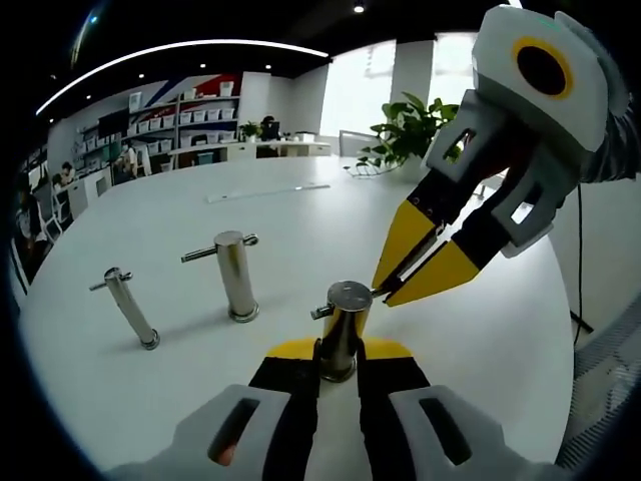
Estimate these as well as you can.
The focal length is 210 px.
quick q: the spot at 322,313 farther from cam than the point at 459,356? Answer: No
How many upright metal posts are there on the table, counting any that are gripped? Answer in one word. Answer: Three
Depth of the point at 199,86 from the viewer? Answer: Roughly 3.176 m
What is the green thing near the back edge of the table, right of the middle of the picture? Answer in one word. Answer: Plant
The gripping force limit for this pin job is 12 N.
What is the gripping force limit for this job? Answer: The gripping force limit is 12 N.
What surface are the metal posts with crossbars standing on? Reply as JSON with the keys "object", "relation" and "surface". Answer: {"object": "metal posts", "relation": "on", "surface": "white table"}
